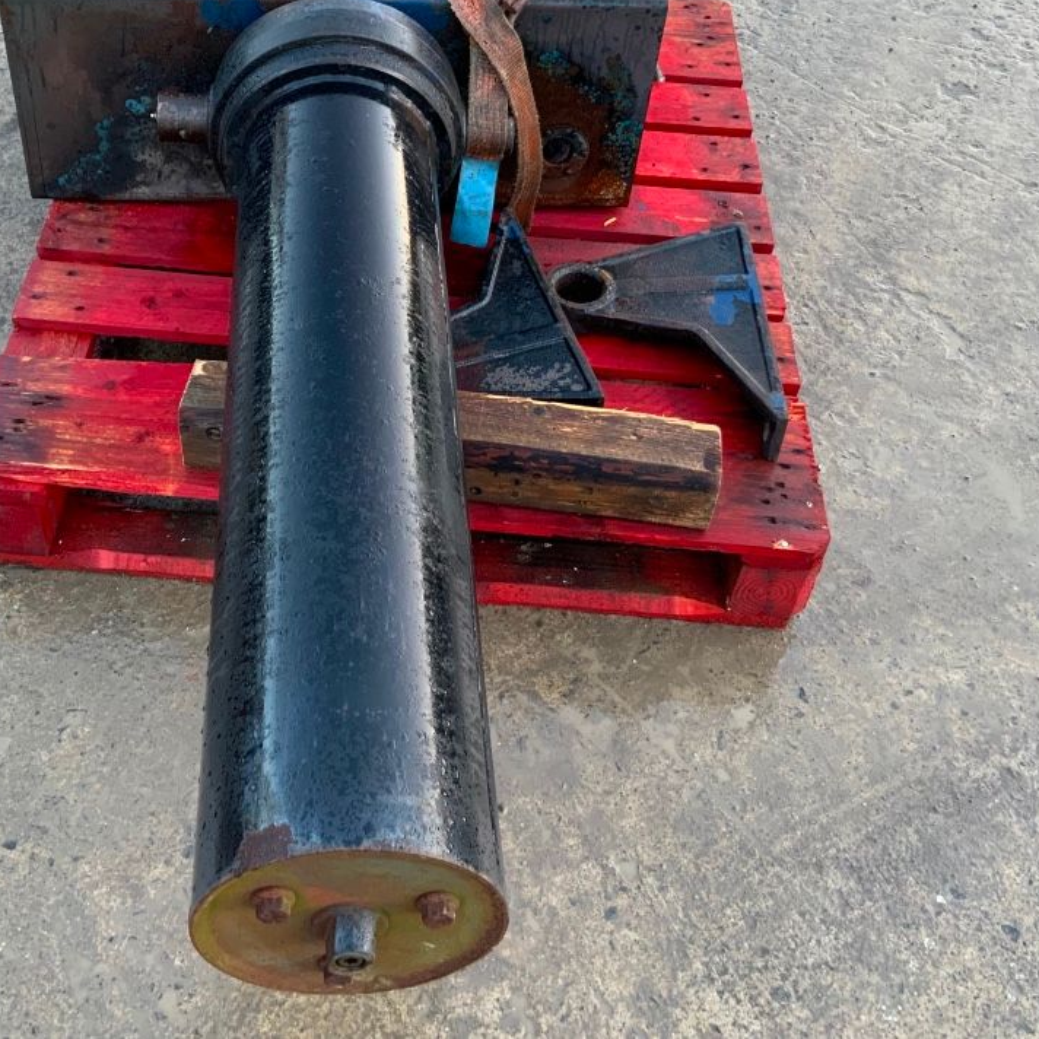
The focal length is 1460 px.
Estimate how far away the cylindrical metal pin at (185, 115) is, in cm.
183.3
